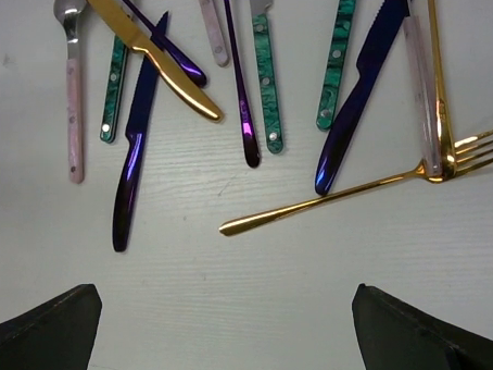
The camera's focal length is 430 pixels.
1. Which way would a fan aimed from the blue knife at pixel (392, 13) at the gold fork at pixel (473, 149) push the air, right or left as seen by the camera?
right
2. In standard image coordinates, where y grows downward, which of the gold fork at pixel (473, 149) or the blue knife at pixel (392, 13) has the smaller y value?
the blue knife
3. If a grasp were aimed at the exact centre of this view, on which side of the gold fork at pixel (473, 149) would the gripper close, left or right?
left
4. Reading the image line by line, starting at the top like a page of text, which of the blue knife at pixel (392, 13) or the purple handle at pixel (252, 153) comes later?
the purple handle
